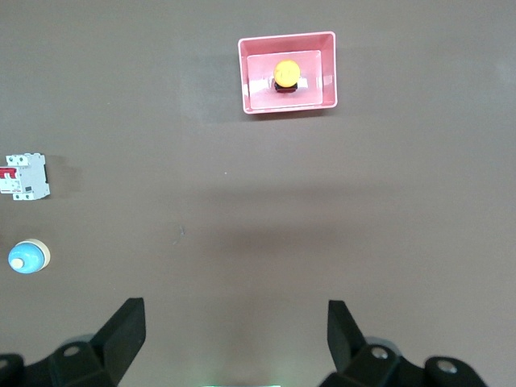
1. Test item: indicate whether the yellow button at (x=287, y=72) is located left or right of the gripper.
The yellow button at (x=287, y=72)? right.
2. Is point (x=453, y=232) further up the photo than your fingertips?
Yes.
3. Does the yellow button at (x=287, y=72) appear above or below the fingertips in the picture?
The yellow button at (x=287, y=72) appears above the fingertips in the picture.
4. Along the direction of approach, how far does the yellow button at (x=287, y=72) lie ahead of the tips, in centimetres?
31.5 cm.
